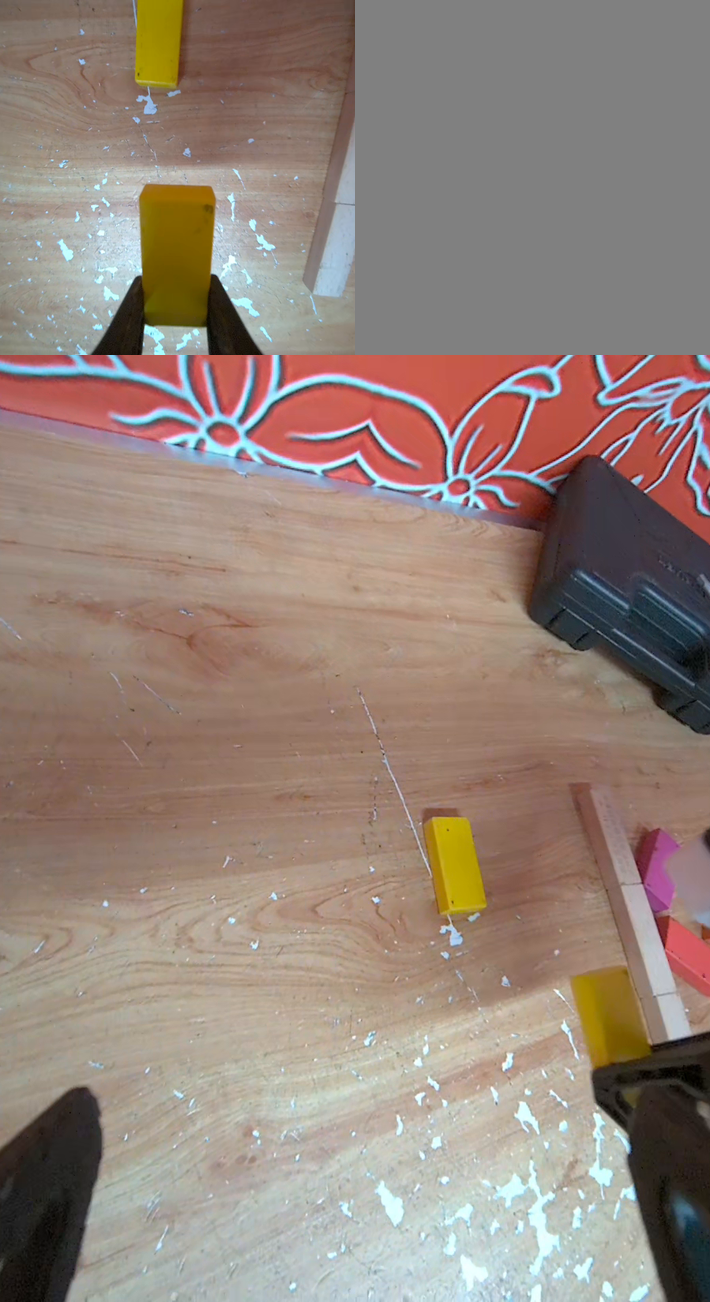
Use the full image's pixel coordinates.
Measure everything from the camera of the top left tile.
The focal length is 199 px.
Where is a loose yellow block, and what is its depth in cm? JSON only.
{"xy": [158, 42], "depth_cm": 13.1}
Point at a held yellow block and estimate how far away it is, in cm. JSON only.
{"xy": [177, 245], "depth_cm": 7.6}
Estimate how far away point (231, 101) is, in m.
0.150
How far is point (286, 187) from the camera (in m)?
0.162
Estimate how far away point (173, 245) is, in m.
0.076
